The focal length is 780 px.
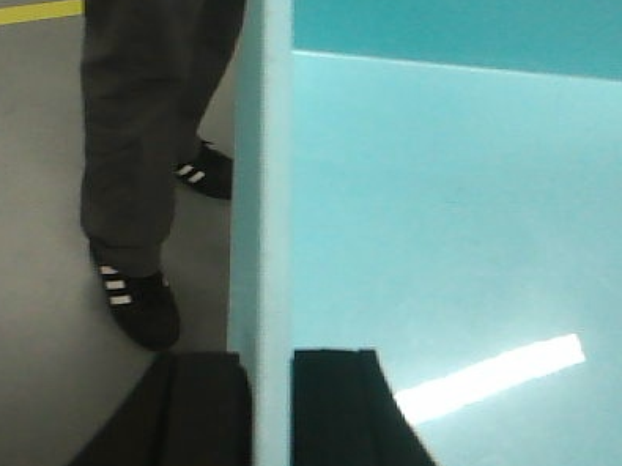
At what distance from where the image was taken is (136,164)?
1.120 meters

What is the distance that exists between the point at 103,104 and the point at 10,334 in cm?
48.7

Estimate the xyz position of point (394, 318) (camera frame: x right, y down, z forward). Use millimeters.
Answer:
(24, 25, 229)

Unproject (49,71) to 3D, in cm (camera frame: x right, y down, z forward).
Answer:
(-56.5, -34.9, 163.1)

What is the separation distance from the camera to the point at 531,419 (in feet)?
0.775

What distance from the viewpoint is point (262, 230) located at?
0.417 feet

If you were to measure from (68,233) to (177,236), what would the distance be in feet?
0.669

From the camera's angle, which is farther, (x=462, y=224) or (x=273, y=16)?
(x=462, y=224)

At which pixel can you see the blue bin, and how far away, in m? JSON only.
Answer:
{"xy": [522, 244], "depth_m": 0.232}

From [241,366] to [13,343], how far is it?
1.267m

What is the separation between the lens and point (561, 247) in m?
0.234

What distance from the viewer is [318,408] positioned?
10.4cm

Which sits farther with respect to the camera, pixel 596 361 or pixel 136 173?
pixel 136 173

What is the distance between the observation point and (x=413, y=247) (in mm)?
229

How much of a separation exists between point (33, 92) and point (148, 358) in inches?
25.61

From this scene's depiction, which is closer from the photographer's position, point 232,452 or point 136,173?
point 232,452

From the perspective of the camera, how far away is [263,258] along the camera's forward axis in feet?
0.405

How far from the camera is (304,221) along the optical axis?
223mm
